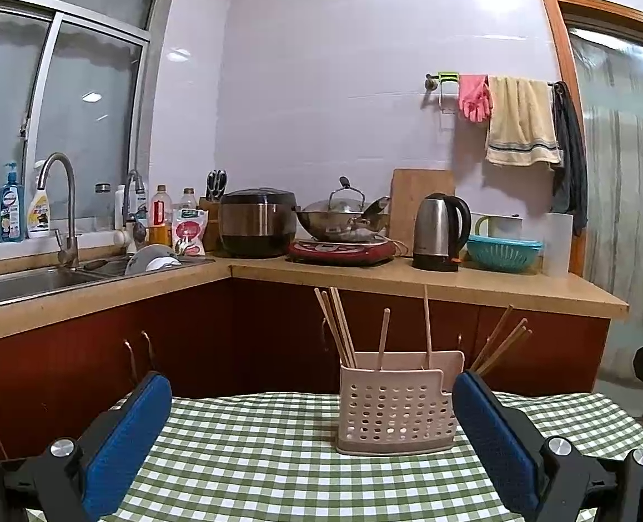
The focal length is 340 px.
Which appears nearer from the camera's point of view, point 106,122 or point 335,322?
point 335,322

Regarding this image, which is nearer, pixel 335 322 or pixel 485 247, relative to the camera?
pixel 335 322

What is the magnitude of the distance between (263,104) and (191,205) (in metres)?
0.678

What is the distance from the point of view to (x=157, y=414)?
0.095 metres

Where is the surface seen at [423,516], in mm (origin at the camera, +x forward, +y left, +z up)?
(312, -126, -304)

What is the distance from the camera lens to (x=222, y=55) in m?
1.656

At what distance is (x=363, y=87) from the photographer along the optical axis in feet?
4.500

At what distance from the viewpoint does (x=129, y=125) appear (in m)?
1.395

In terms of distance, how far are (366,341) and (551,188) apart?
0.958m

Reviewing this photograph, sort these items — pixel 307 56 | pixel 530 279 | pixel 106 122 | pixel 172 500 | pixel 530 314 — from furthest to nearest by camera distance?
pixel 307 56 → pixel 106 122 → pixel 530 279 → pixel 530 314 → pixel 172 500

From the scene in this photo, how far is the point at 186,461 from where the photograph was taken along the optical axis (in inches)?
15.69

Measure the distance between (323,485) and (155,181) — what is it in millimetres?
1414

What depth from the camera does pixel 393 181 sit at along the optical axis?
1.347 meters

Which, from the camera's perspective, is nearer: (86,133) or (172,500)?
(172,500)

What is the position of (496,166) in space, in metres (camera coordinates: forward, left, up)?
(1.193, -0.689, 0.382)

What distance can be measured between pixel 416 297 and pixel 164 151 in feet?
4.201

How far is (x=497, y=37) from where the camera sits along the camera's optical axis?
43.24 inches

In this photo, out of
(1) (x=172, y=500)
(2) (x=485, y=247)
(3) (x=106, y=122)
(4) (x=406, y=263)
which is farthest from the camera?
(3) (x=106, y=122)

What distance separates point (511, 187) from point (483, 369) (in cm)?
102.0

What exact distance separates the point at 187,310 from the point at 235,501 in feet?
2.030

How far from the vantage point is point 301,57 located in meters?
1.471

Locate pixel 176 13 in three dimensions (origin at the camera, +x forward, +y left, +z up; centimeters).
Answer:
(129.2, 72.5, 128.5)

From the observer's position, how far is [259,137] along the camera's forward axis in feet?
5.273
